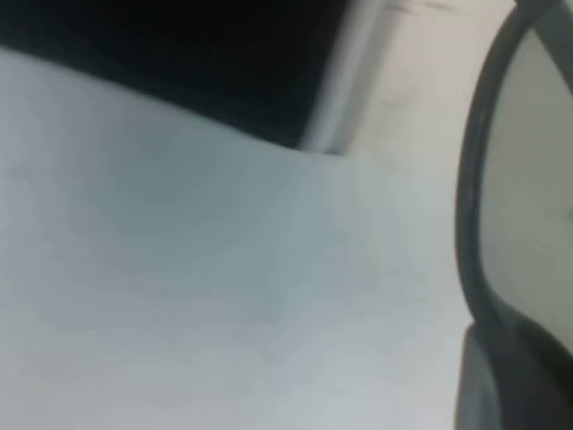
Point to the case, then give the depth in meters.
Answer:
(186,22), 0.204 meters

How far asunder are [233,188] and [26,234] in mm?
77

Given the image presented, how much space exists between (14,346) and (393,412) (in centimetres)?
13.1

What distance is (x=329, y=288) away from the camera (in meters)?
0.229

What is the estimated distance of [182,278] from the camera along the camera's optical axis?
0.243 meters

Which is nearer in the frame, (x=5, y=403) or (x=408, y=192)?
(x=408, y=192)

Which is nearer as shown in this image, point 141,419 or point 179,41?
point 179,41

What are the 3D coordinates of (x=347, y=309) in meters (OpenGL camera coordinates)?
(0.018, -0.028, -0.228)

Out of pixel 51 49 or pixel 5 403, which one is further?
pixel 5 403

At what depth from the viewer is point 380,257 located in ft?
0.735

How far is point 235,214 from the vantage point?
23.6cm

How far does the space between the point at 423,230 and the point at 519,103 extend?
4.2cm

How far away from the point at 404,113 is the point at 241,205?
56 mm

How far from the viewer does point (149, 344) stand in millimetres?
248

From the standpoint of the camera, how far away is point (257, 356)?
0.238 metres

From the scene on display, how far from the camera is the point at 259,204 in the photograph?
0.766 ft

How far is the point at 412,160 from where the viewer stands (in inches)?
8.65

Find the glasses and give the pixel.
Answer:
(550,177)

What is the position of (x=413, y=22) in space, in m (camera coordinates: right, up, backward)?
(0.035, 0.053, -0.217)
